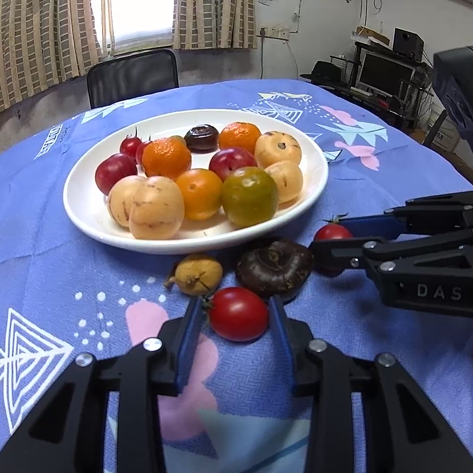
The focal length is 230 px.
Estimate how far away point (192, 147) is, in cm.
24.8
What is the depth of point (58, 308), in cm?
12.7
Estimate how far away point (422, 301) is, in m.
0.068
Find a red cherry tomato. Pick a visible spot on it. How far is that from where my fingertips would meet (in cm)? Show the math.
Where the fingertips would meet: at (234, 302), depth ~ 13.1 cm
Red cherry tomato: at (238, 315), depth ~ 11.2 cm
Forward = object depth - fingertip depth = 11.2 - 13.1 = -1.9 cm
Right of the fingertips ~ 0.2 cm
Down from the fingertips ~ 0.2 cm
Total distance = sqrt(forward**2 + right**2 + down**2) = sqrt((-1.9)**2 + 0.2**2 + 0.2**2) = 1.9 cm
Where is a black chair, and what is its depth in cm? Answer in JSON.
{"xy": [132, 76], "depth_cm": 78.7}
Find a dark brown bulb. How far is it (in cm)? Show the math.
Pixel: (274, 266)
Edges: (241, 255), (305, 280)
Apparent span = sqrt((305 - 241)**2 + (280 - 255)**2) = 69 px
Physical span ~ 4.1 cm
Distance from the camera = focal length * physical span / apparent span = 230 * 4.1 / 69 = 13.7 cm
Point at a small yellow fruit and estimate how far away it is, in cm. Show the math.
Pixel: (199, 274)
Edges: (186, 294), (207, 257)
Apparent span = sqrt((207 - 186)**2 + (294 - 257)**2) = 43 px
Physical span ~ 2.5 cm
Distance from the camera = focal length * physical span / apparent span = 230 * 2.5 / 43 = 13.4 cm
